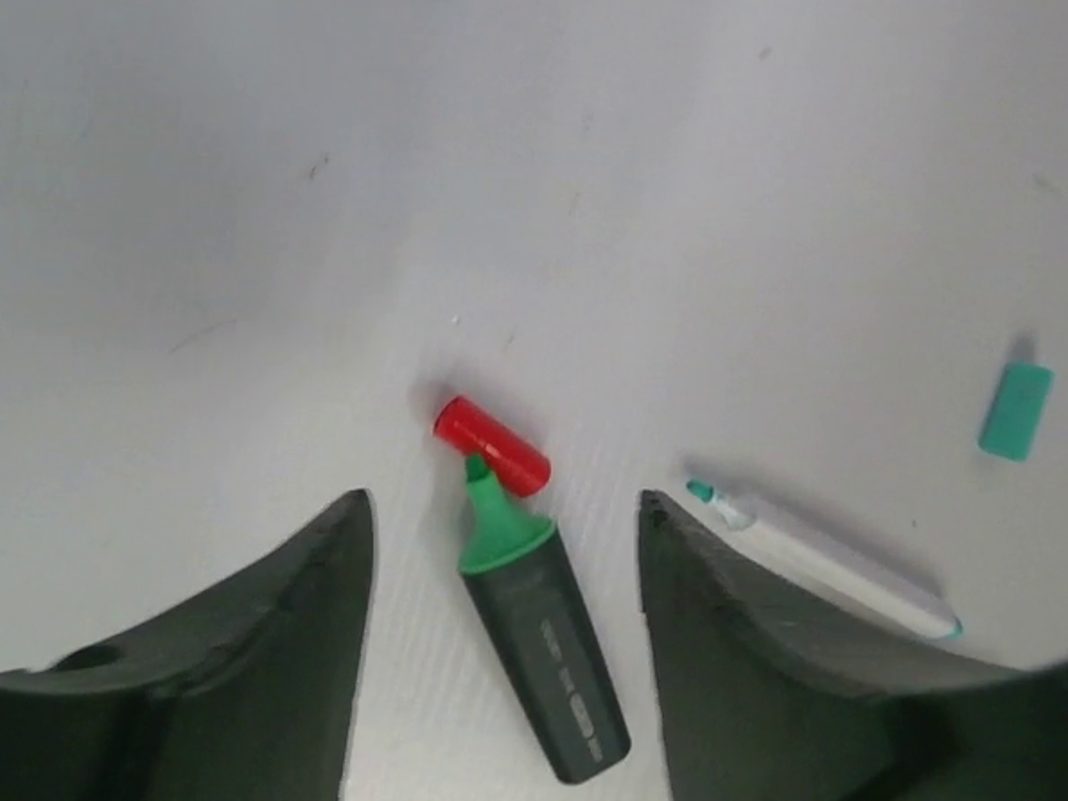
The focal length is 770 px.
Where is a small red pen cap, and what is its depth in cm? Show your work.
Pixel: (469, 428)
Endpoints: (444, 410), (544, 486)
Span in pixels = sqrt((544 - 444)**2 + (486 - 410)**2) = 126 px
Real span ~ 3.2 cm
Depth = focal length * real span / span in pixels = 770 * 3.2 / 126 = 19.6 cm
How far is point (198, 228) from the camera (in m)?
0.172
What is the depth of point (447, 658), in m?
0.206
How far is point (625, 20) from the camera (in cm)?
19.1
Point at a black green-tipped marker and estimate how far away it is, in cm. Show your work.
Pixel: (517, 572)
Endpoints: (490, 635), (580, 596)
Span in pixels = sqrt((580 - 490)**2 + (635 - 596)**2) = 98 px
Real span ~ 2.5 cm
Depth = focal length * real span / span in pixels = 770 * 2.5 / 98 = 19.6 cm
